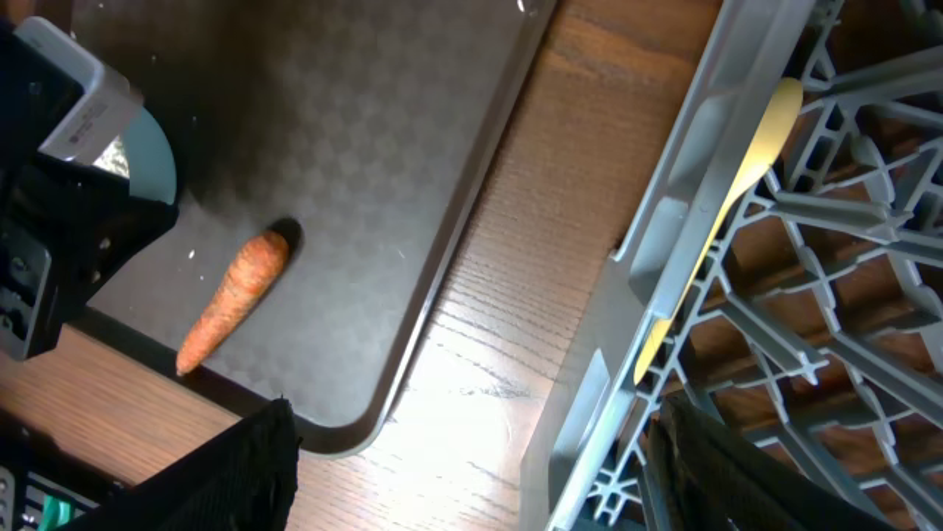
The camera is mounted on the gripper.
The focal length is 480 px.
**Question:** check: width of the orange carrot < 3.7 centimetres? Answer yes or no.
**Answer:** yes

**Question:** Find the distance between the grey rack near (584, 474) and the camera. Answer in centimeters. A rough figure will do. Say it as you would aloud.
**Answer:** eighteen centimetres

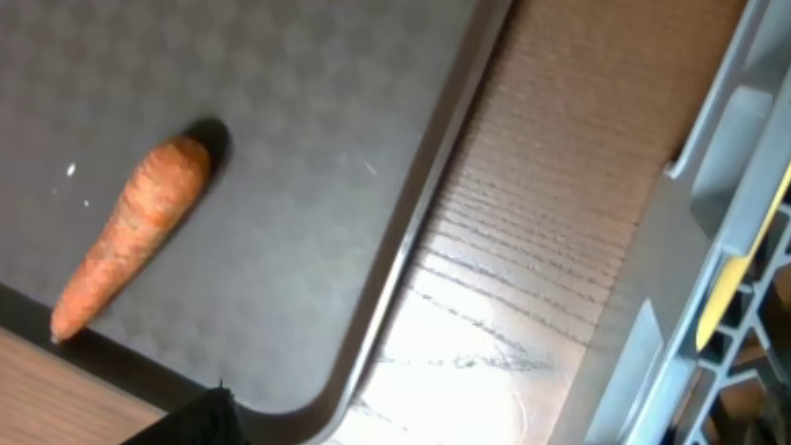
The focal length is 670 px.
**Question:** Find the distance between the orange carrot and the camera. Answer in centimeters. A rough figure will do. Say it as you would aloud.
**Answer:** twenty-seven centimetres

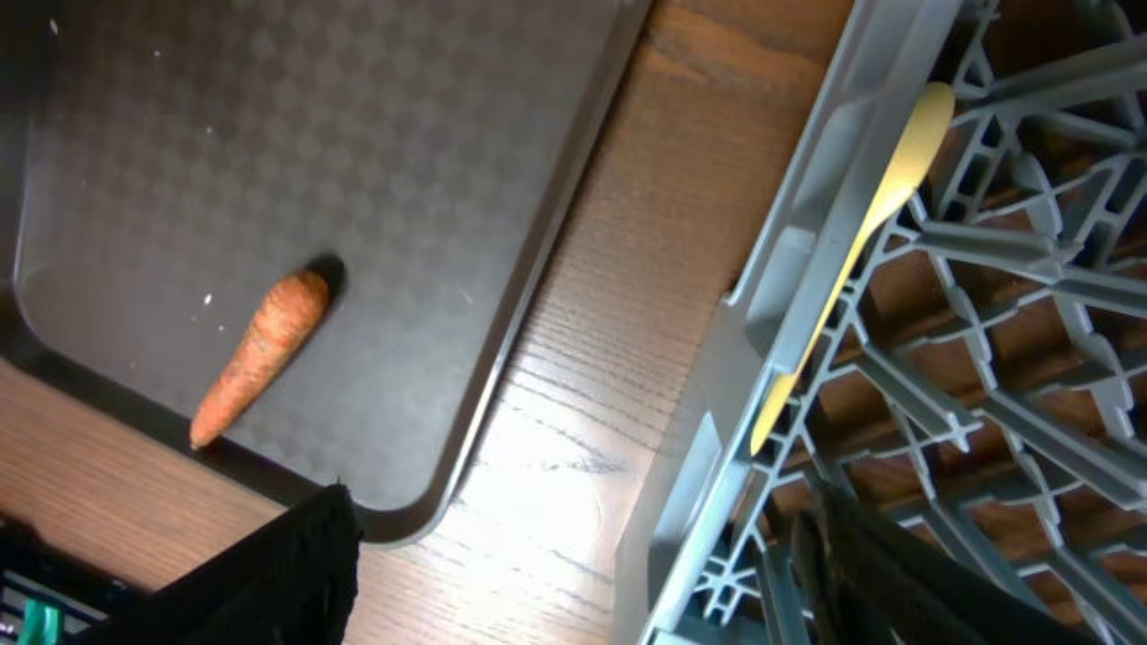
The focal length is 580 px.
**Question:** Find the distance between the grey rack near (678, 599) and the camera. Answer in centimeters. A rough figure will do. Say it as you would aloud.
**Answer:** nineteen centimetres

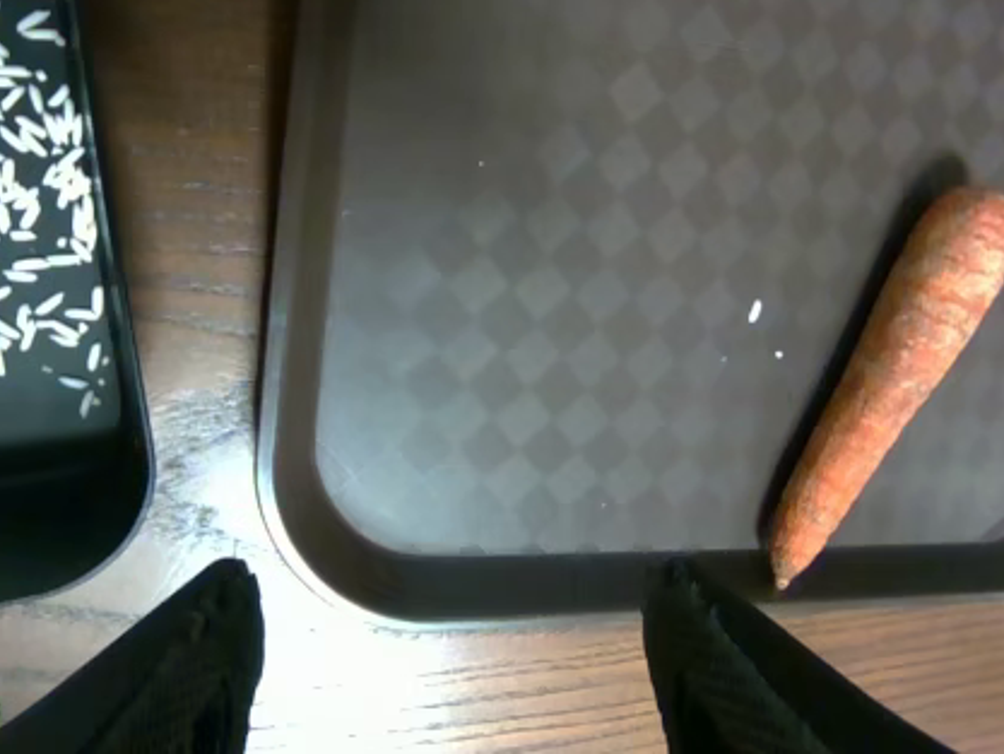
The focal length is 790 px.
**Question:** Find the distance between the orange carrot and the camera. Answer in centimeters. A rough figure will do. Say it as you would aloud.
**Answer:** twenty-one centimetres

